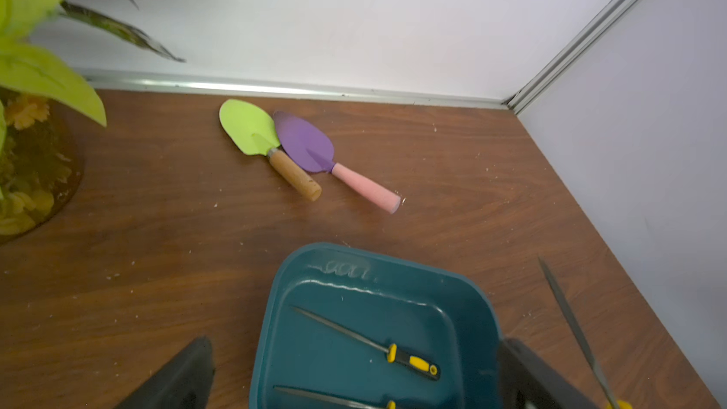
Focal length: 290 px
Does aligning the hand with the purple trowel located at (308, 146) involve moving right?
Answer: no
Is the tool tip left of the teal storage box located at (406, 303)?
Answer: yes
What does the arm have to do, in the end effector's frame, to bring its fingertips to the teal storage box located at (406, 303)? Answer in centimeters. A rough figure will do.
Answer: Go 7 cm to the right, 20 cm down and 19 cm forward.
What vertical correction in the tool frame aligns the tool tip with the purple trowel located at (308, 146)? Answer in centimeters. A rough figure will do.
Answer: The up/down move of the end effector in its own frame that lines it up with the purple trowel located at (308, 146) is 6 cm down.
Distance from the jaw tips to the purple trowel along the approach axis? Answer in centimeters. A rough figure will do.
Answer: Looks like 33 cm.
